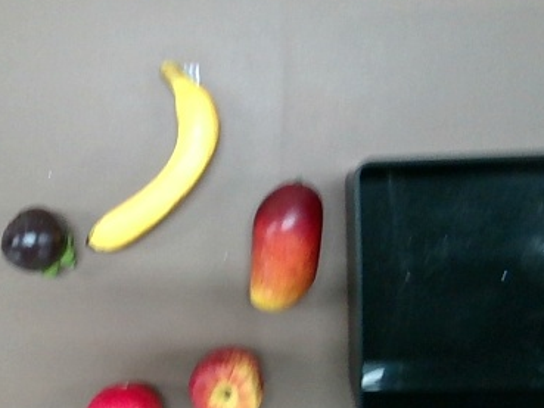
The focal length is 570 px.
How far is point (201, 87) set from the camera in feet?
1.77

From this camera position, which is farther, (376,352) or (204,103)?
(376,352)

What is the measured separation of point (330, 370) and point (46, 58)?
1.357 ft

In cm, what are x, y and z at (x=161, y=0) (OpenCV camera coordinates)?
(-10.5, -19.2, 53.6)

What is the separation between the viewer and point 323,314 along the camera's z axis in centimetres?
56.6

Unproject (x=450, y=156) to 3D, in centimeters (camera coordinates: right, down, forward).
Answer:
(16.4, -4.3, 55.5)

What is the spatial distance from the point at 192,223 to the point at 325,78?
0.19 m

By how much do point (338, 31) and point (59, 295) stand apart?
37.2 centimetres

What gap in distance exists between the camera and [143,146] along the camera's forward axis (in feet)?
1.79

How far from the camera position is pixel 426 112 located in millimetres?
556

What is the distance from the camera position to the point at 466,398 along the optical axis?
21.91 inches

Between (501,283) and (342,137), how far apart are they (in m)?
0.21

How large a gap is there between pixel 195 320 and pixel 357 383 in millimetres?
166

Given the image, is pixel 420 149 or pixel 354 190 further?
pixel 420 149

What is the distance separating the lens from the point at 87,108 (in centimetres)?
54.0

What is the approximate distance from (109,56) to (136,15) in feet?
0.15

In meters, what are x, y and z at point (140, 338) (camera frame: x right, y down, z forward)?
(-0.132, 0.135, 0.559)

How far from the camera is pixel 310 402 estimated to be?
572mm

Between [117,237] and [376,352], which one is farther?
[376,352]

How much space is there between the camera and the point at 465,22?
55.1cm

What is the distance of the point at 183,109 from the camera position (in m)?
0.52
